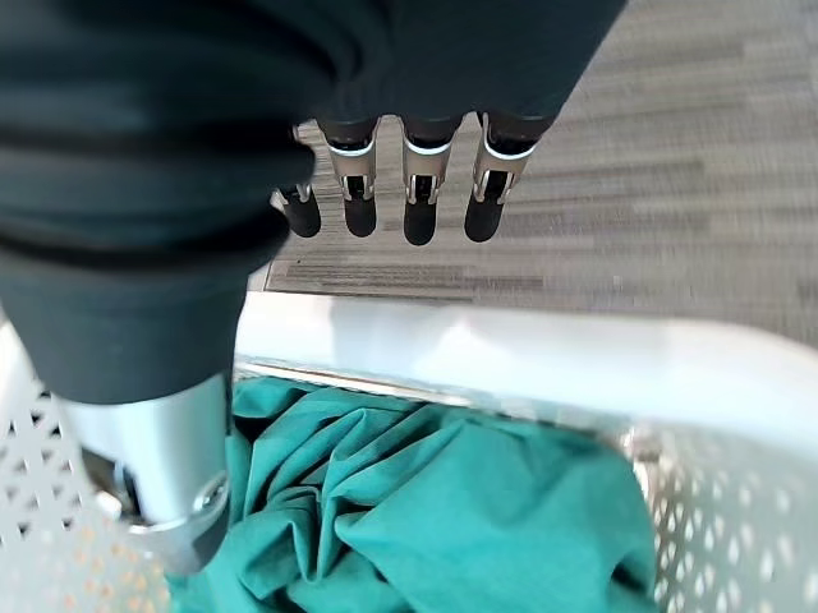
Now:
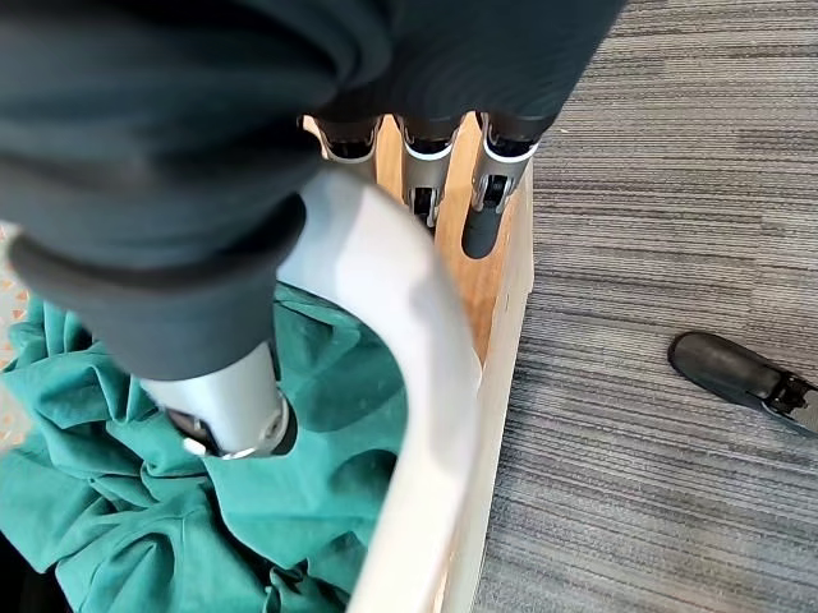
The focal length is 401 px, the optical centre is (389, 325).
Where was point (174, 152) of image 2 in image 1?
on the gripper
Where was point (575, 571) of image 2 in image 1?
out of view
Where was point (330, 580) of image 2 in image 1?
out of view
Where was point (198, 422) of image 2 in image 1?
on the gripper
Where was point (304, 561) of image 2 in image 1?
out of view
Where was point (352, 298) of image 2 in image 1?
moved
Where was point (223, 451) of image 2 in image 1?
on the gripper
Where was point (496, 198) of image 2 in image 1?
on the gripper
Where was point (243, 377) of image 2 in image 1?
on the gripper
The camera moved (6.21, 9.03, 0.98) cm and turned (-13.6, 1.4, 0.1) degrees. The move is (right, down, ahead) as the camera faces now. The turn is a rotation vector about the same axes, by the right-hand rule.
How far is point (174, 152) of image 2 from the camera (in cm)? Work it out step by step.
Match in image 1: it moves with the camera, so can't triangulate
Estimated depth ≈ 4.0 cm
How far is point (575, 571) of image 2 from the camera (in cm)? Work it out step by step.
Match in image 1: out of view, so can't triangulate
Estimated depth ≈ 50.9 cm
